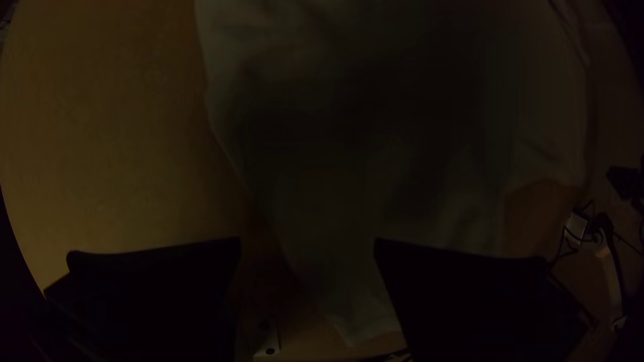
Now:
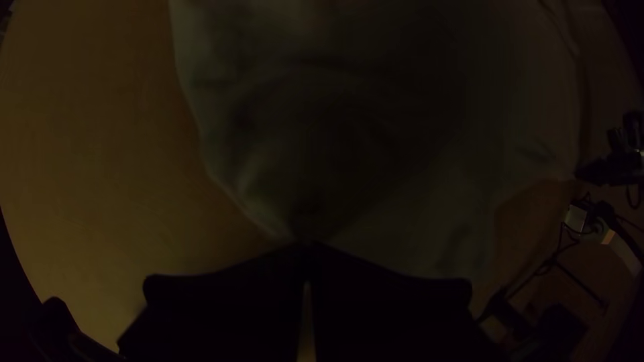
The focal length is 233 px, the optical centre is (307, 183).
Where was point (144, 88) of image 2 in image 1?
[160, 33]
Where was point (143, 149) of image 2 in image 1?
[150, 93]
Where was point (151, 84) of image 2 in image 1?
[168, 29]
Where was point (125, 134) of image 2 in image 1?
[134, 77]
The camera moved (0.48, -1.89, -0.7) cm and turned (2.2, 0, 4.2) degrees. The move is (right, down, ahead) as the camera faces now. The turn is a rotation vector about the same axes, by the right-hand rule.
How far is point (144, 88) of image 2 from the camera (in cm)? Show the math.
Match in image 1: (160, 33)
Lens distortion: too large to triangulate
Depth ≈ 9.3 cm
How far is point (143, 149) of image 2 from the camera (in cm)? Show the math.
Match in image 1: (150, 93)
Lens distortion: too large to triangulate
Depth ≈ 10.1 cm
